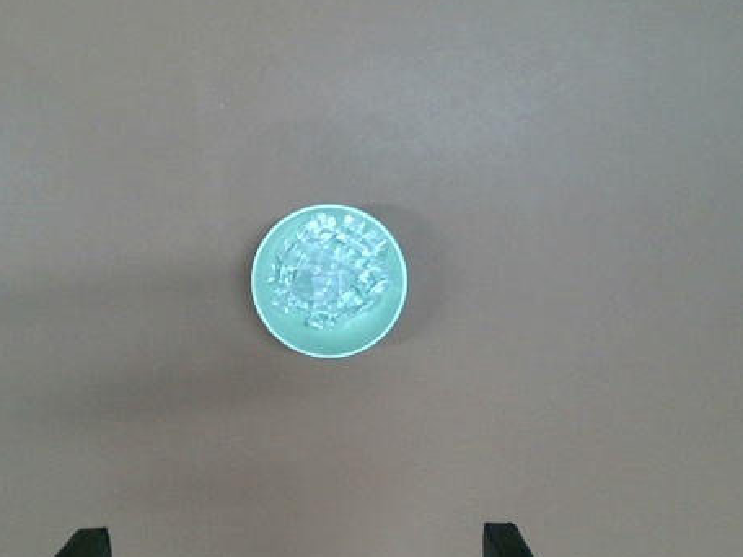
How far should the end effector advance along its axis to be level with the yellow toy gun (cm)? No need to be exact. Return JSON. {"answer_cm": null}
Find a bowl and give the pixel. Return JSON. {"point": [261, 302]}
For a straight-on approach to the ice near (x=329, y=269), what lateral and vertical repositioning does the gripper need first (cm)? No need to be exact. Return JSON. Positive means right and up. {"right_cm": 1, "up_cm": 5}
